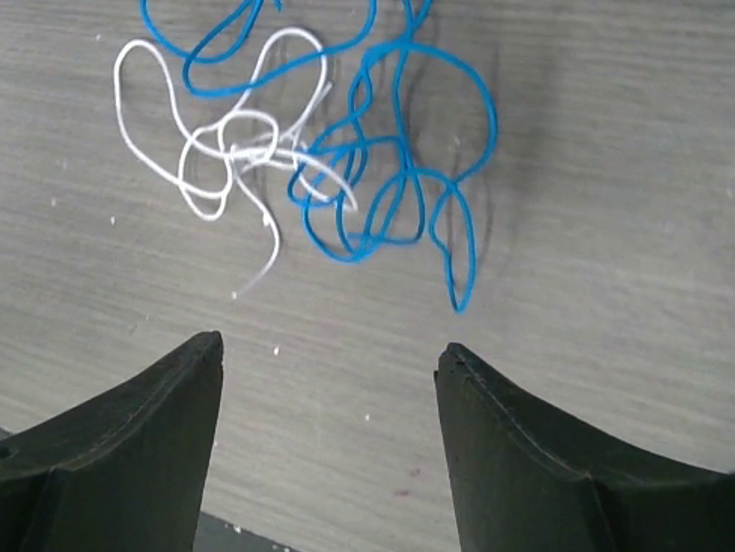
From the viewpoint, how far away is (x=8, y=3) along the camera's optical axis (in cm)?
23.2

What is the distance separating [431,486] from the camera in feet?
0.863

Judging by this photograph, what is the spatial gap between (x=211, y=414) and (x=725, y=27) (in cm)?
16.5

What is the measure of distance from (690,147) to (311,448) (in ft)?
0.654

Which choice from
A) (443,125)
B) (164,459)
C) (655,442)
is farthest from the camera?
(655,442)

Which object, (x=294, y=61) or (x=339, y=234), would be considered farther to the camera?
(x=339, y=234)

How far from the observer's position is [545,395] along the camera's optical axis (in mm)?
224

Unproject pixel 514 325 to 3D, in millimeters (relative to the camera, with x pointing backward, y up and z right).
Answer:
(-216, -18, 53)

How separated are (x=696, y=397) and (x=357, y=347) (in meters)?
0.123

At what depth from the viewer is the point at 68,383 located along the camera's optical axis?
32.5 centimetres

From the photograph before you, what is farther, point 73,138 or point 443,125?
point 73,138

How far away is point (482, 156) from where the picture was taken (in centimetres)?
19.1

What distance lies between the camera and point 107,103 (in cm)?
23.6

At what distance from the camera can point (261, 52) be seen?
20.5 cm

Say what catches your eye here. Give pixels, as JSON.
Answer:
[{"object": "white cable", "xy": [216, 138]}, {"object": "blue cable", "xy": [401, 134]}]

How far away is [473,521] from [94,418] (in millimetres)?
70

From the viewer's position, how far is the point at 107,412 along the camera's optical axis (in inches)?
3.61

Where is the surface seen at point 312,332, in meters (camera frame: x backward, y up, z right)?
(-0.249, -0.024, -0.023)
